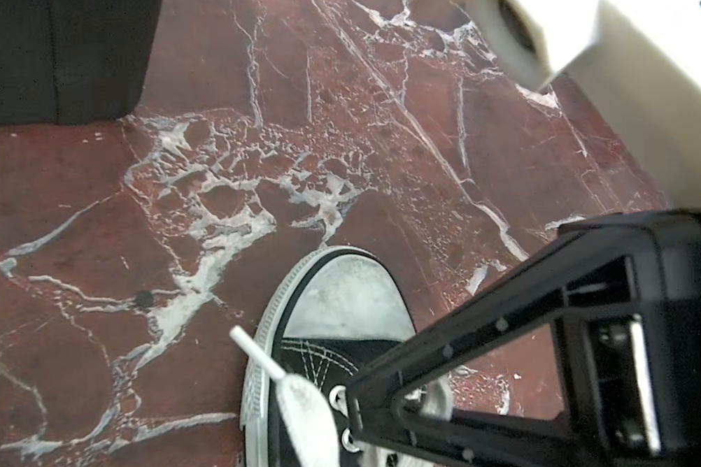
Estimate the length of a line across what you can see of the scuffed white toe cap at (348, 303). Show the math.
True span ≈ 4.2 cm
Edge pixels: (348, 338), (350, 254)
Span in pixels = √((350 − 348)² + (338 − 254)²) = 84 px
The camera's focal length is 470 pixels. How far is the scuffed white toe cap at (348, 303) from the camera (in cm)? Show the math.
Depth = focal length × true span ÷ span in pixels = 470 × 4.2 ÷ 84 = 23.5 cm
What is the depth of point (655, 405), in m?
0.099
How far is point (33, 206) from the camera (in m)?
0.221
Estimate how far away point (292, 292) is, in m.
0.226
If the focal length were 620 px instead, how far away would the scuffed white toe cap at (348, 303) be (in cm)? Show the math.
Depth = focal length × true span ÷ span in pixels = 620 × 4.2 ÷ 84 = 31.0 cm
